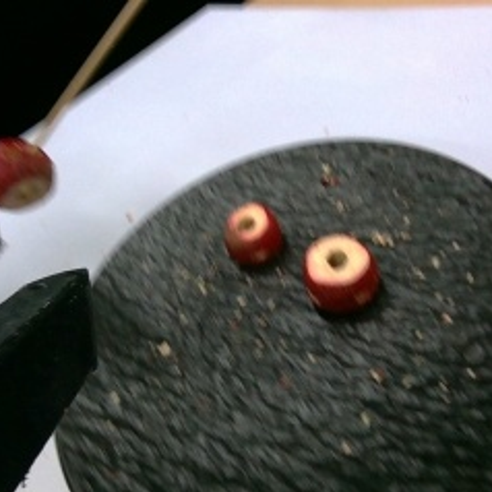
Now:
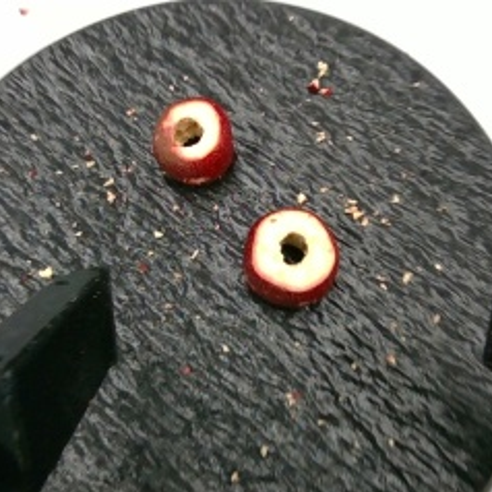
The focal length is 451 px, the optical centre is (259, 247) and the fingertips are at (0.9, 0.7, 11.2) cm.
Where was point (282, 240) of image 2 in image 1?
[326, 256]
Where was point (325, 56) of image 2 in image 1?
[326, 163]
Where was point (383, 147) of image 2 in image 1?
[386, 196]
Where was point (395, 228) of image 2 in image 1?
[417, 241]
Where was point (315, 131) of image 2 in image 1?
[335, 206]
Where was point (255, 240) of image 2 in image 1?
[307, 264]
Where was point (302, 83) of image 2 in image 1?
[317, 182]
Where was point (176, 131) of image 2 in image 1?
[238, 227]
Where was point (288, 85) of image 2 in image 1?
[309, 187]
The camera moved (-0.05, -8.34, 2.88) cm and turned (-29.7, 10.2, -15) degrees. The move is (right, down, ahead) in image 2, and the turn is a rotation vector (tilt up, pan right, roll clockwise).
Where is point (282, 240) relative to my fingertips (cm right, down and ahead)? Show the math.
Match in image 1: (326, 256)
Lens distortion: small
Corrected for the turn = (326, 256) rotated by (29.7, -10.2, 15) degrees = (276, 14)
Disparity in y = 14 - 240 = -226 px
Pixels from centre = 14 - 247 = -233 px
Depth = (focal length * move down - pixels from centre * move ahead) / disparity = (451 * (-8.34) - (-233) * 2.88) / (-226) = (-3761.34 - (-671.04)) / (-226) = -3090.3 / (-226) = 13.7 cm
Right of the camera = (x - centre x) * depth / focal length = (282 - 259) * 13.7 / 451 = 0.7 cm
Down from the camera = (y - centre y) * depth / focal length = (240 - 247) * 13.7 / 451 = -0.2 cm
From the fingertips = (right, down, depth) - fingertips = (0.7, -0.2, 13.7) - (0.9, 0.7, 11.2) = (-0.2, -0.9, 2.5) cm
Between the fingers? no
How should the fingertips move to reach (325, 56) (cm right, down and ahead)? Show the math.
Match in image 1: (326, 163)
Lens distortion: small
Corrected for the turn = (326, 163) rotated by (29.7, -10.2, 15) degrees = (312, -110)
Disparity in y = -110 - 56 = -166 px
Pixels from centre = -110 - 247 = -357 px
Depth = (focal length * move down - pixels from centre * move ahead) / disparity = (451 * (-8.34) - (-357) * 2.88) / (-166) = (-3761.34 - (-1028.16)) / (-166) = -2733.18 / (-166) = 16.5 cm
Right of the camera = (x - centre x) * depth / focal length = (325 - 259) * 16.5 / 451 = 2.4 cm
Down from the camera = (y - centre y) * depth / focal length = (56 - 247) * 16.5 / 451 = -7.0 cm
From the fingertips = (right, down, depth) - fingertips = (2.4, -7.0, 16.5) - (0.9, 0.7, 11.2) = (1.5, -7.7, 5.3) cm
Between the fingers? no
